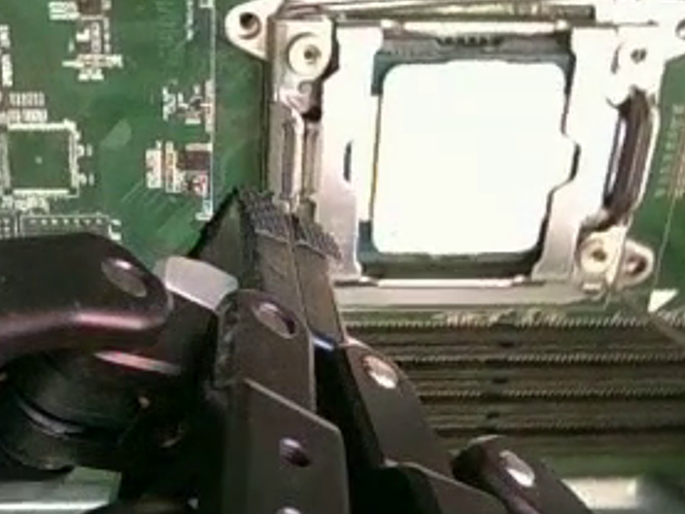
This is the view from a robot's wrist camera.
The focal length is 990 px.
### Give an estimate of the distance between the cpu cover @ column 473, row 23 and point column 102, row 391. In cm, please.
roughly 13.3 centimeters

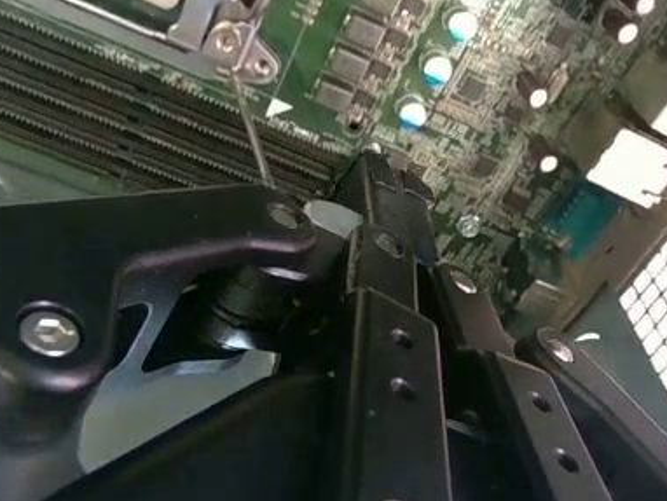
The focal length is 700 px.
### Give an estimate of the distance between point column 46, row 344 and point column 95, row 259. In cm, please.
roughly 1.6 centimeters

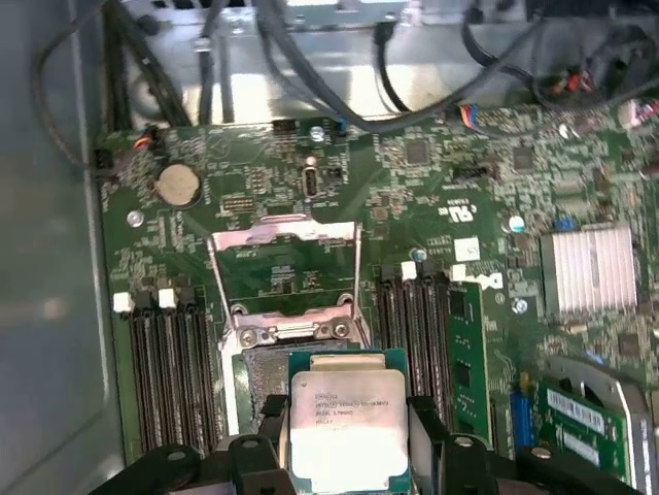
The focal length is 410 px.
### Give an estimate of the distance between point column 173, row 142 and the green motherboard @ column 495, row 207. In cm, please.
roughly 17.1 centimeters

